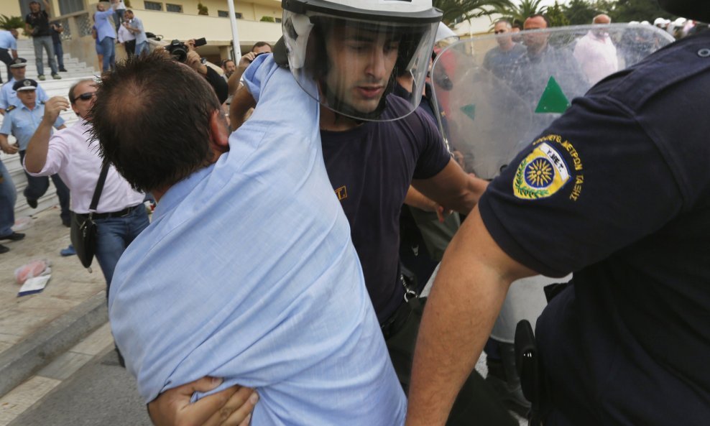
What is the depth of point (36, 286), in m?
4.52
